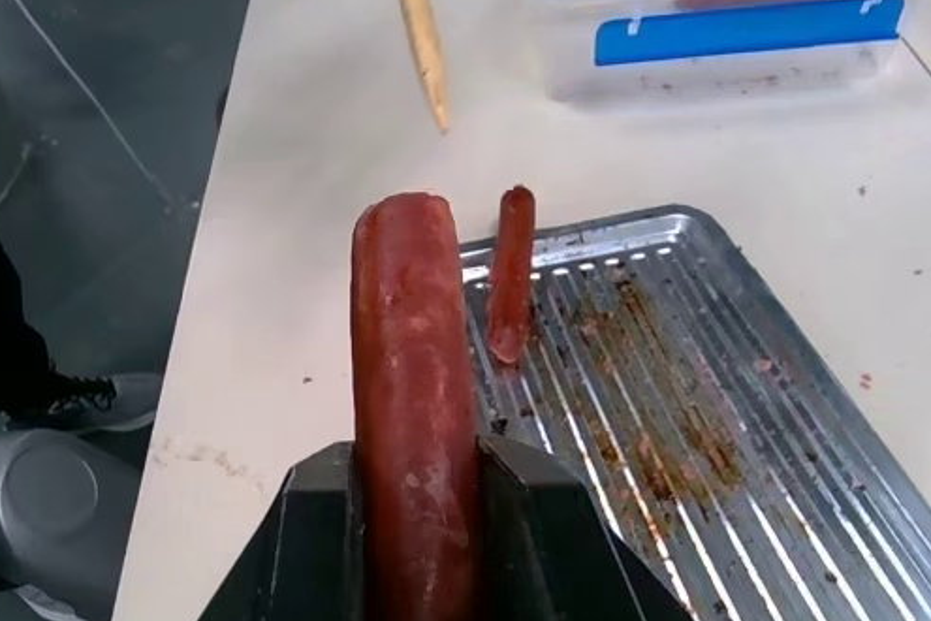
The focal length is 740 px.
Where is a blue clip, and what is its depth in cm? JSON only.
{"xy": [751, 34], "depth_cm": 36.9}
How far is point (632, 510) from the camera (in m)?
0.261
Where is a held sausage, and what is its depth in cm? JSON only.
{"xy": [412, 516], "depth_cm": 8.3}
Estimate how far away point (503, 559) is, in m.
0.078
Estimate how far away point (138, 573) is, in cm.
26.7
